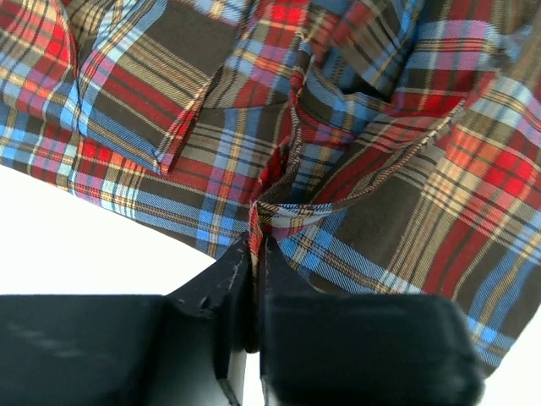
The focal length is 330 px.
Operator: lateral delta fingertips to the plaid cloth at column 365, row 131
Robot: 5.8 centimeters right
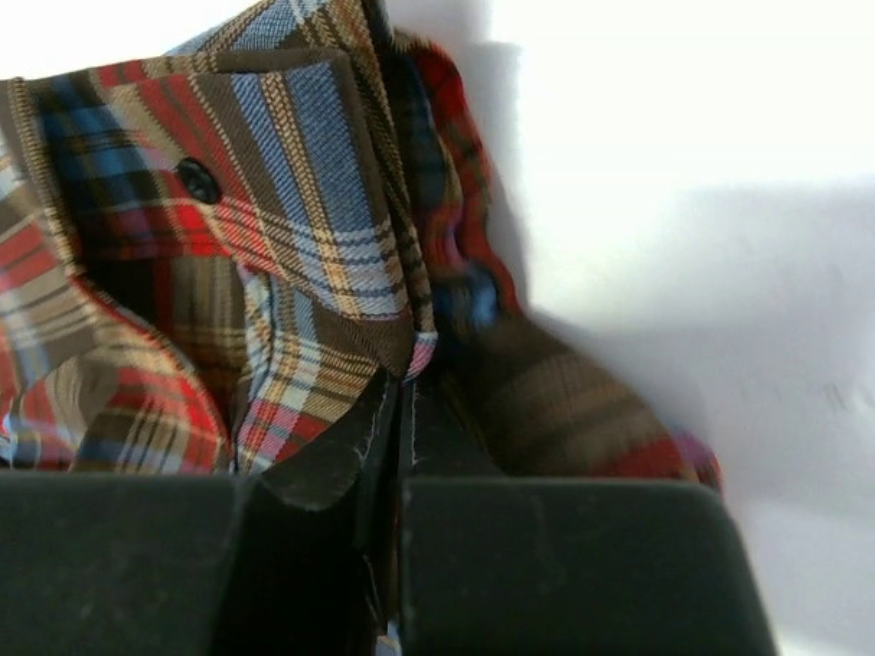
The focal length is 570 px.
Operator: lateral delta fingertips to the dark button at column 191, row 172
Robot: 4.9 centimeters left
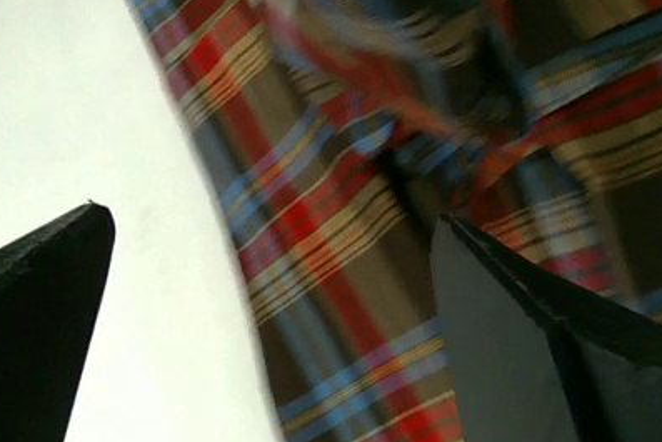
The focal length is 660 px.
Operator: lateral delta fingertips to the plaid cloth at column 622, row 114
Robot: 13.7 centimeters right
